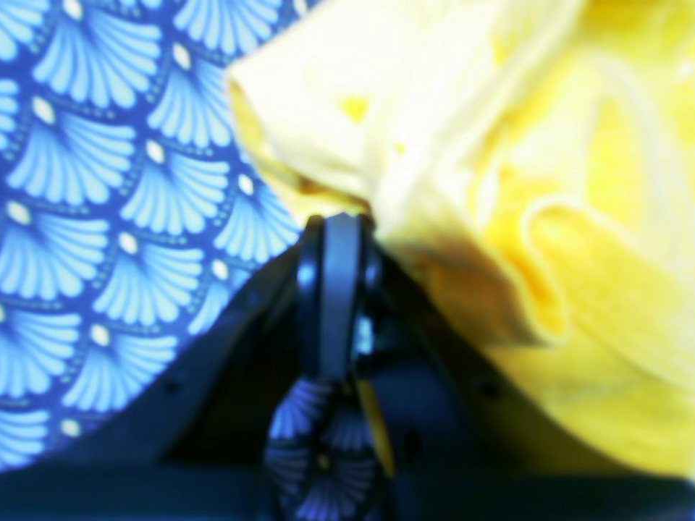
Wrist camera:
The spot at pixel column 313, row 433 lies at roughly 0.137 meters from the camera.
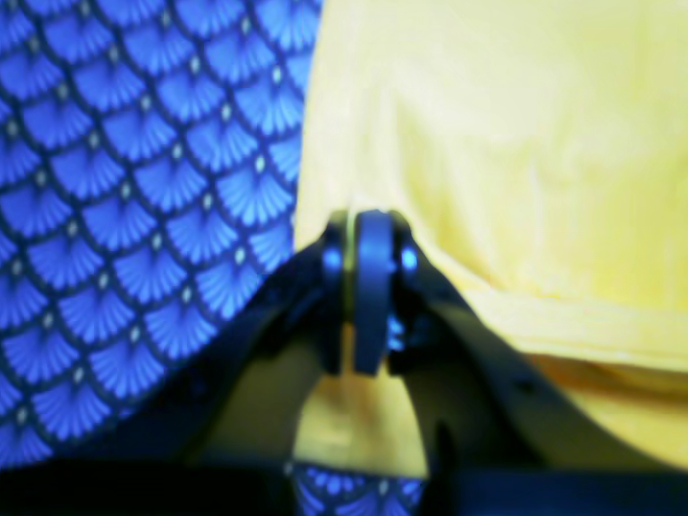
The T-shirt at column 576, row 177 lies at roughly 0.159 meters from the camera.
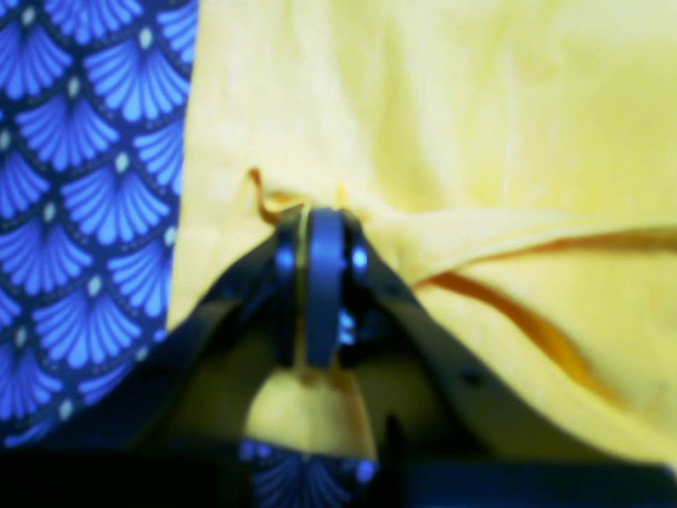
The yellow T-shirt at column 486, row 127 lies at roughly 0.128 meters from the camera.
